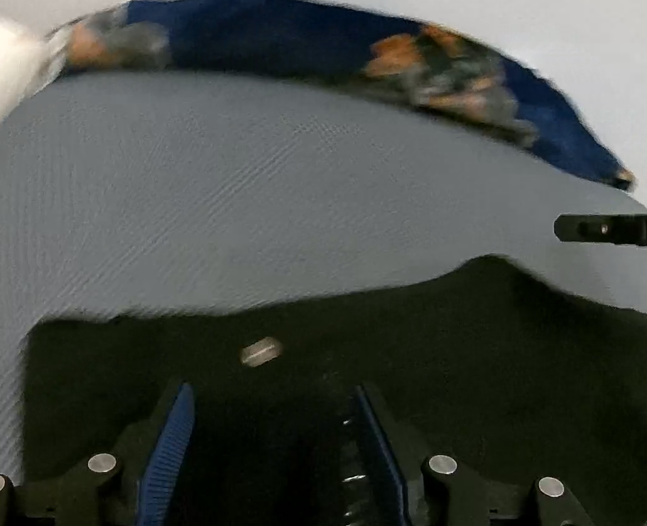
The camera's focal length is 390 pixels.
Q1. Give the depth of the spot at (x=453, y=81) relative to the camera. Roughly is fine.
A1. 47 cm

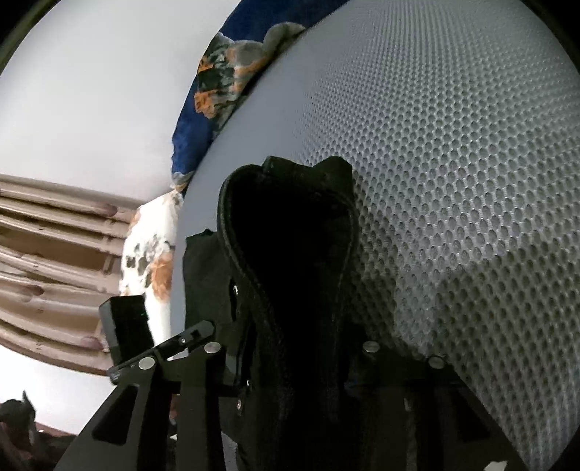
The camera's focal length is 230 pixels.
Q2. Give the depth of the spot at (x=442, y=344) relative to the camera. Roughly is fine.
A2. 8 cm

